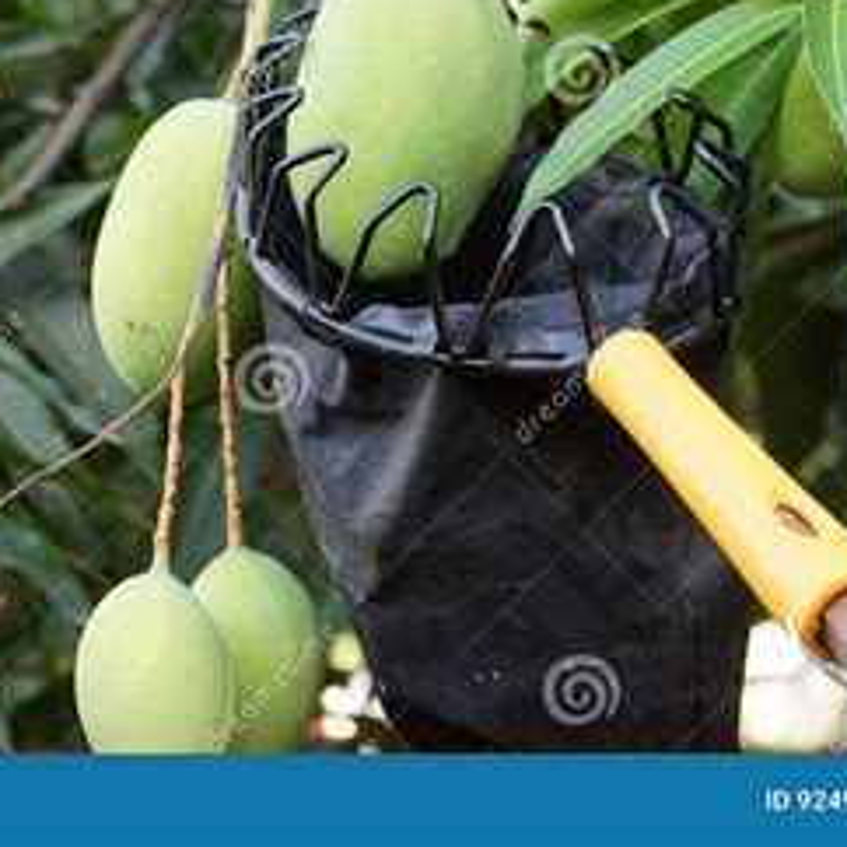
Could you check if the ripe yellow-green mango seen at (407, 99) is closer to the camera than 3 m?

yes

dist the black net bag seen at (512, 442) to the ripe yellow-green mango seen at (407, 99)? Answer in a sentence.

The distance separating the black net bag seen at (512, 442) and the ripe yellow-green mango seen at (407, 99) is roughly 0.13 m.

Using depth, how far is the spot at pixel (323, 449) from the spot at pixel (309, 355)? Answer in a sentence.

The vector from the spot at pixel (323, 449) to the spot at pixel (309, 355) has a length of 0.03 m.

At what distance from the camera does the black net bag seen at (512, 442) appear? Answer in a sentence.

The estimated depth of the black net bag seen at (512, 442) from the camera is 1.40 m.

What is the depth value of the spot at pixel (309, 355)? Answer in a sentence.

Along the camera's viewing axis, the spot at pixel (309, 355) is 1.43 m out.

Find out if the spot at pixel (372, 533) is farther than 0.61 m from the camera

yes

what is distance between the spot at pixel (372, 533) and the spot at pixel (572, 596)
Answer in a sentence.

The distance from the spot at pixel (372, 533) to the spot at pixel (572, 596) is 0.07 m.

